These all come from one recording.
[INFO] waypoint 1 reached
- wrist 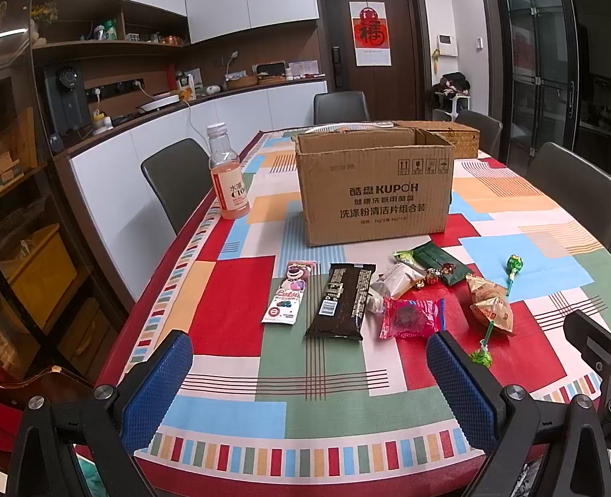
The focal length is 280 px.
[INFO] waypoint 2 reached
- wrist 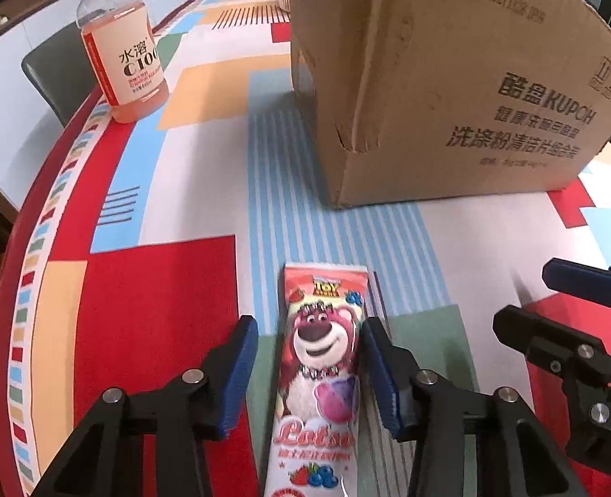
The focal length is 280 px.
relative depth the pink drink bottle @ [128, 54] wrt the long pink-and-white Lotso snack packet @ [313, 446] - 0.066 meters.
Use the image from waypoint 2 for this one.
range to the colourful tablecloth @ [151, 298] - 0.130 meters.
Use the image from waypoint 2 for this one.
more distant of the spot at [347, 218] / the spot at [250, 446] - The spot at [347, 218].
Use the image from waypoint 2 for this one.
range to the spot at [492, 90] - 0.088 meters.
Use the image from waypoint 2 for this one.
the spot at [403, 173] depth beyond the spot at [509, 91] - 0.047 meters.
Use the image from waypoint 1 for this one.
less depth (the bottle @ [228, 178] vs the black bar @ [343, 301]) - The black bar.
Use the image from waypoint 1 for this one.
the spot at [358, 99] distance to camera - 1.782 meters.
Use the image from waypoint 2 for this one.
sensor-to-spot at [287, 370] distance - 0.106 meters.
